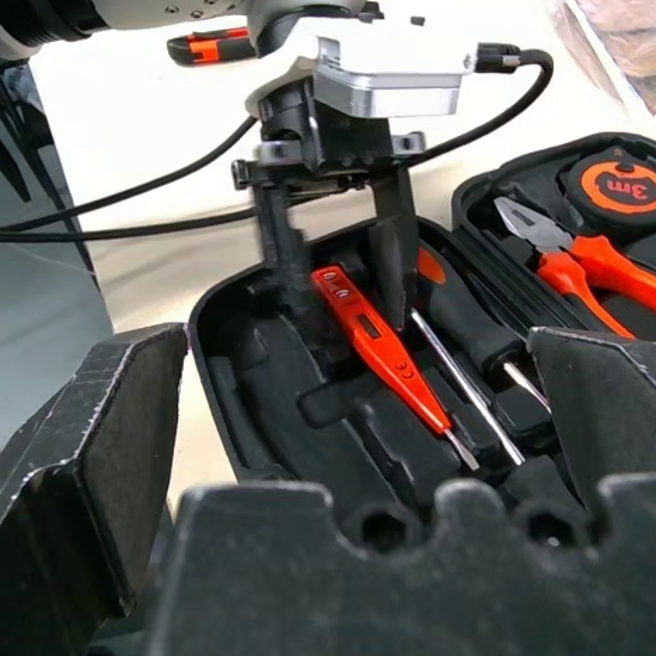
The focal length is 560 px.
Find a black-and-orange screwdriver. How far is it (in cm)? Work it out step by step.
Location: (374, 341)
Edges: (382, 380), (410, 359)
Apparent size = sqrt((410 - 382)^2 + (380 - 359)^2) = 35 px
Real size: about 1.5 cm
Depth = focal length * real size / apparent size = 560 * 1.5 / 35 = 24.0 cm
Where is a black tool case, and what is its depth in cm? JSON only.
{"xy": [642, 405], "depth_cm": 6.9}
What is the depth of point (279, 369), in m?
0.25
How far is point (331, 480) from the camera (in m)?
0.22
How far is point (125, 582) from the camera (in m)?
0.07
